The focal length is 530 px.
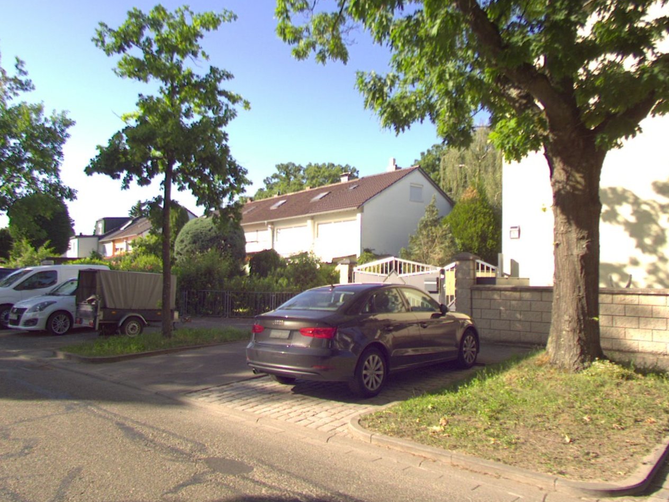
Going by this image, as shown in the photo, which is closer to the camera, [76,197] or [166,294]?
[166,294]

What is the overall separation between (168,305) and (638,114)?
894 centimetres

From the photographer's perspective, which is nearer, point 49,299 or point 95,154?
point 95,154

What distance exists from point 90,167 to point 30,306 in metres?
3.92

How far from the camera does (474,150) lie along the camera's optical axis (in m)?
37.1

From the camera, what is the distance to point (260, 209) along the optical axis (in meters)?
44.1

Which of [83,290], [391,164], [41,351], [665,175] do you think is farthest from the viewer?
[391,164]

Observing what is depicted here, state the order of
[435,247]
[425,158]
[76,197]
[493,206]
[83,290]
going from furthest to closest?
[425,158]
[493,206]
[435,247]
[76,197]
[83,290]

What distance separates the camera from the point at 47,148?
18000 millimetres

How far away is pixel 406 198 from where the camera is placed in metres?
33.5

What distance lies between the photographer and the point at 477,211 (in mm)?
30484

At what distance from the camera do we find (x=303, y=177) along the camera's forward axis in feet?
220

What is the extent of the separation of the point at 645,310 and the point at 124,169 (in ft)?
34.4

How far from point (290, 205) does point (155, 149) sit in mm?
28707

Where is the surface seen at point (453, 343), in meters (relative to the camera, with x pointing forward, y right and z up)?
(8.31, 1.84, -1.41)

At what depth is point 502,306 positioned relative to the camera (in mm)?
10935

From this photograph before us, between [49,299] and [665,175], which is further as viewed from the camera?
[49,299]

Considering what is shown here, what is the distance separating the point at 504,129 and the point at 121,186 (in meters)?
7.60

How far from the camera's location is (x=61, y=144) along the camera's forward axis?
58.9 ft

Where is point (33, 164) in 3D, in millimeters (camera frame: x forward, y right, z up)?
(20098, -11792, 3281)

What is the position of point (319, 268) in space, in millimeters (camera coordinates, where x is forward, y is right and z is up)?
(20230, -598, -651)

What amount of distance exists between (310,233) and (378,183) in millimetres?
5367

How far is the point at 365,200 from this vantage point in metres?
31.1
